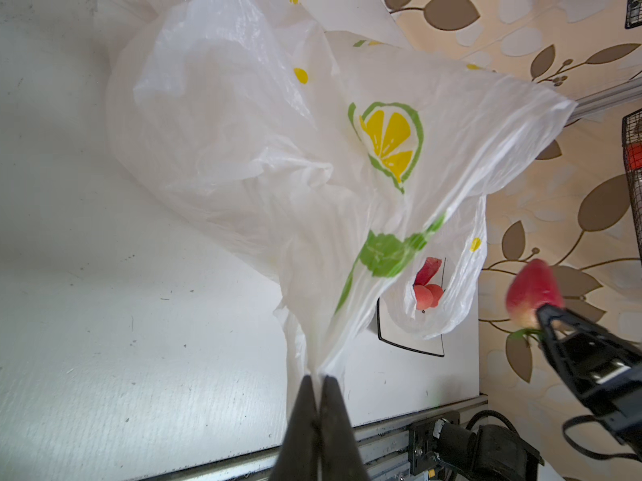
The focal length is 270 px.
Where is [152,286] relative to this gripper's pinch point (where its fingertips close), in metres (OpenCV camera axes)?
(-0.138, -0.015, 0.126)

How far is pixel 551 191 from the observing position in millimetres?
732

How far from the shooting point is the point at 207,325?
24.7 cm

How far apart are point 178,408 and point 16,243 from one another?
16.0cm

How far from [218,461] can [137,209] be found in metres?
0.22

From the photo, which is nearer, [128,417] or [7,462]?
[7,462]

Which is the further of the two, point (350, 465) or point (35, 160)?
point (35, 160)

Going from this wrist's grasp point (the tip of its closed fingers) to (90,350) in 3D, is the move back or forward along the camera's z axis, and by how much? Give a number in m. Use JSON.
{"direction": "forward", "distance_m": 0.097}

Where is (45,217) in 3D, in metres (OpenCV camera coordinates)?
(-0.187, -0.015, 0.181)

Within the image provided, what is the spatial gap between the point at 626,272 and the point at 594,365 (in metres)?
0.53

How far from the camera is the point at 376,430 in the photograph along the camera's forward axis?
0.40 metres

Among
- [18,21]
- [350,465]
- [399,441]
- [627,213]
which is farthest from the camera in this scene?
[627,213]

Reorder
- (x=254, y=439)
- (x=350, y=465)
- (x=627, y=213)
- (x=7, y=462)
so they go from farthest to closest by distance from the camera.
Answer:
(x=627, y=213) > (x=254, y=439) > (x=7, y=462) > (x=350, y=465)

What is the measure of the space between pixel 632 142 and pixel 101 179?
904 mm

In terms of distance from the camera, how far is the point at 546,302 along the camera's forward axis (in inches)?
11.32

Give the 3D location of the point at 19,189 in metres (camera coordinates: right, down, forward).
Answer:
(-0.197, -0.031, 0.174)

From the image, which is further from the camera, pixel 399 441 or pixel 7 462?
pixel 399 441

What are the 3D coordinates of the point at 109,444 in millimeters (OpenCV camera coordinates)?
(-153, 138, 193)

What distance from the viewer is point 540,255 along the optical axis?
716mm

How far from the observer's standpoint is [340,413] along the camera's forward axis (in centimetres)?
7.5

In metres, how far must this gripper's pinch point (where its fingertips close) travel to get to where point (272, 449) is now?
0.25

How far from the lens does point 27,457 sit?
16.6 centimetres

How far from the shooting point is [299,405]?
0.08 meters

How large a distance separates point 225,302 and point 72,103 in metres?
0.19

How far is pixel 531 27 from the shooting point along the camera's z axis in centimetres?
56.2

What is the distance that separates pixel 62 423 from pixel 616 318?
3.047 ft

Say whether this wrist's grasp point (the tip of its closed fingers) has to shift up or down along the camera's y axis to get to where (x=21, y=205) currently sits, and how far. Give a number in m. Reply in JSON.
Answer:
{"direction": "up", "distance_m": 0.072}
